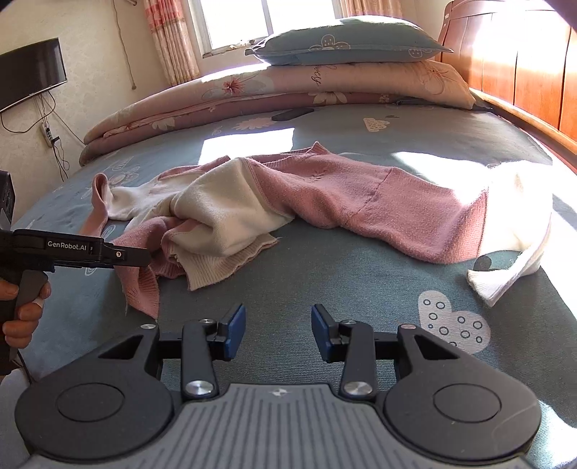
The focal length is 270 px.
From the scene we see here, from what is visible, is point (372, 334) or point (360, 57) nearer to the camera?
point (372, 334)

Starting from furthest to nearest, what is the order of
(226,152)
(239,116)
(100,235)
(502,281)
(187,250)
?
(239,116) > (226,152) > (100,235) > (187,250) > (502,281)

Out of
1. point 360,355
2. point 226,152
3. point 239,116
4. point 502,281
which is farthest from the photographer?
point 239,116

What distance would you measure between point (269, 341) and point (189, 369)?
0.17 meters

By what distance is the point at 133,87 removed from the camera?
206.9 centimetres

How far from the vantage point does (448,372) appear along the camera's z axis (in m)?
0.06

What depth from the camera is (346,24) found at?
0.69 m

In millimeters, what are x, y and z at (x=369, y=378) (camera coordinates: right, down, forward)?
(23, 34, 61)

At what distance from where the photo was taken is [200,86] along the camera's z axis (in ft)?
3.05

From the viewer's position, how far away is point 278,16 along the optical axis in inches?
72.43

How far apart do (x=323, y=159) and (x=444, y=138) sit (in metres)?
0.33

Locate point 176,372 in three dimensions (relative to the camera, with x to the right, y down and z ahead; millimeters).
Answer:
(-89, 108, 203)

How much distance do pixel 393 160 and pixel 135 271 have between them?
0.45 m

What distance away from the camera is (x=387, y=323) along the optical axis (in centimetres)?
21.4

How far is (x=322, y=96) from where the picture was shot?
869 mm

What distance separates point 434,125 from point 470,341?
617 millimetres

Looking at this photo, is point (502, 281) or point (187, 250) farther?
point (187, 250)

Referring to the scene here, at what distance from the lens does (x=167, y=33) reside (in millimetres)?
1827

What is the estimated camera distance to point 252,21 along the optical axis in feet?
6.26

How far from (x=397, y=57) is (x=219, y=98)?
702 mm

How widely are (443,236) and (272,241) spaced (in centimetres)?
19.6

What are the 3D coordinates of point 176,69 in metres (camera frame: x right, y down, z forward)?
(-1.023, -1.777, 2.101)

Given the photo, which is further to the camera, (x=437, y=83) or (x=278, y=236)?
(x=437, y=83)
